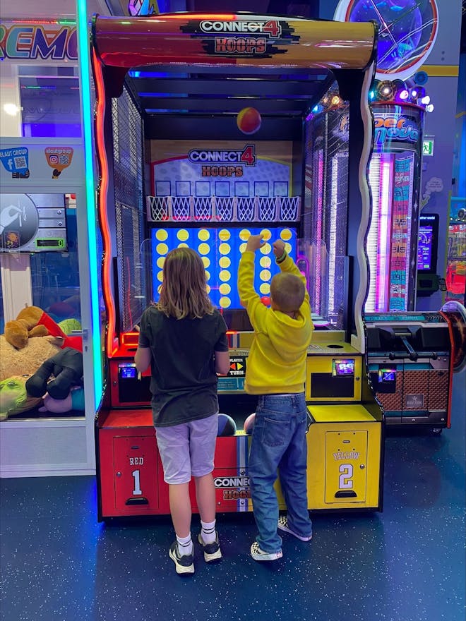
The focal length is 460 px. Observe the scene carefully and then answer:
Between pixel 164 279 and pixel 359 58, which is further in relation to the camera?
pixel 359 58

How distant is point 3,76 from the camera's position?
11.4 feet

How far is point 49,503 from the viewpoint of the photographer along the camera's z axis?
9.52 feet

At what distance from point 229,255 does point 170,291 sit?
48.4 inches

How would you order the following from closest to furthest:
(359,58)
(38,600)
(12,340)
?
(38,600)
(359,58)
(12,340)

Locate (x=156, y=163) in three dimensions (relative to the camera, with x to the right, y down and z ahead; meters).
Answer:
(-0.60, -1.14, 3.58)

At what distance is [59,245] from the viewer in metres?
3.11

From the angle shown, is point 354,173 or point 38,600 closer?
point 38,600

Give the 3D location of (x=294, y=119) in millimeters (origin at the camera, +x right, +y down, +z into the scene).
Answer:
(481, -1488, 3588)

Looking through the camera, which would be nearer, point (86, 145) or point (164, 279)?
point (164, 279)

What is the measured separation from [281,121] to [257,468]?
2.61 metres

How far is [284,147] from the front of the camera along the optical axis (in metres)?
3.67

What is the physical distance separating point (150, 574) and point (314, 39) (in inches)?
114

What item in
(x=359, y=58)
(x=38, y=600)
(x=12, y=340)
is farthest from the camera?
(x=12, y=340)

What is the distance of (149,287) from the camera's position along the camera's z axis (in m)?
3.24

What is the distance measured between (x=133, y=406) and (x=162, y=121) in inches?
83.9

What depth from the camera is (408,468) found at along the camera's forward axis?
133 inches

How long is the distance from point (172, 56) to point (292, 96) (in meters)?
1.23

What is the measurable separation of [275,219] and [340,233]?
1.71 ft

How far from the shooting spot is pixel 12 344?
3.22 meters

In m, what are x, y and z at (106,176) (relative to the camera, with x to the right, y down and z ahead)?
(-0.72, -0.76, 2.63)

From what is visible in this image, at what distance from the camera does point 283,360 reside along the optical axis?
2.26 m

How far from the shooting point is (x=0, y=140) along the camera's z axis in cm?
299
